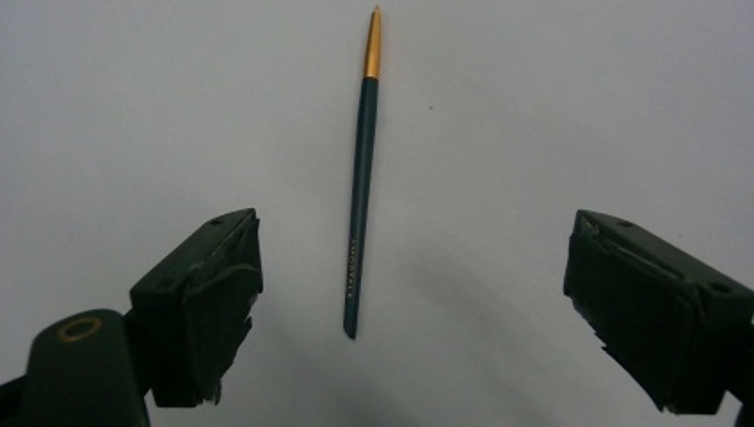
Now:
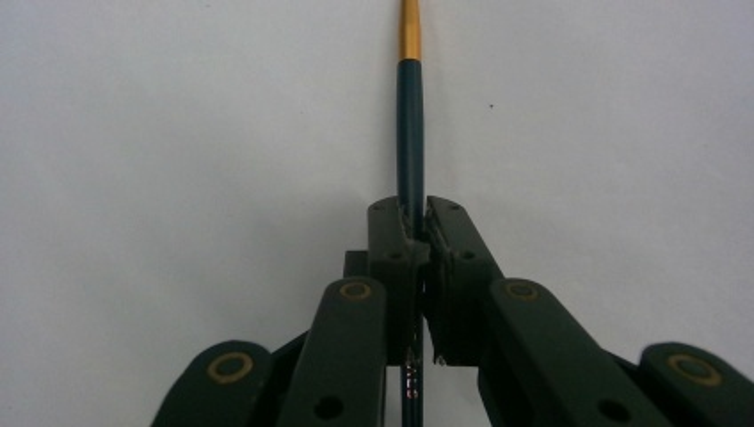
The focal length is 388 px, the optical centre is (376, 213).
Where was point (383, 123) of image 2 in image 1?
[353, 126]
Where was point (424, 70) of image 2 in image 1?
[380, 86]
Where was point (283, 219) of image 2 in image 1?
[279, 200]
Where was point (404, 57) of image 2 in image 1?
[366, 75]
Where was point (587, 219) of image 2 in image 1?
[510, 184]
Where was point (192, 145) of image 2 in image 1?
[210, 150]
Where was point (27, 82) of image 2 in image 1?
[88, 115]
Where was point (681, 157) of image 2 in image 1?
[574, 136]
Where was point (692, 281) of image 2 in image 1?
hidden
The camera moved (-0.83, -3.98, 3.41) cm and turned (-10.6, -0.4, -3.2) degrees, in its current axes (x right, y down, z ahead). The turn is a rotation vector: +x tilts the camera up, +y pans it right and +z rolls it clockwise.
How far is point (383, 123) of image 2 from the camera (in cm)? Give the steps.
In image 1: (353, 126)
Lens distortion: small
With the camera's turn undone = (353, 126) rotated by (10.6, 0.4, 3.2) degrees = (362, 45)
Disparity in y = 45 - 123 = -78 px
Pixels from centre = 45 - 213 = -168 px
Depth = (focal length * move down - pixels from centre * move ahead) / disparity = (388 * (-3.98) - (-168) * 3.41) / (-78) = (-1544.24 - (-572.88)) / (-78) = -971.36 / (-78) = 12.5 cm
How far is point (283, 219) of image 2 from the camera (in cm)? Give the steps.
In image 1: (279, 200)
Lens distortion: small
With the camera's turn undone = (279, 200) rotated by (10.6, 0.4, 3.2) degrees = (282, 121)
Disparity in y = 121 - 219 = -98 px
Pixels from centre = 121 - 213 = -92 px
Depth = (focal length * move down - pixels from centre * move ahead) / disparity = (388 * (-3.98) - (-92) * 3.41) / (-98) = (-1544.24 - (-313.72)) / (-98) = -1230.52 / (-98) = 12.6 cm
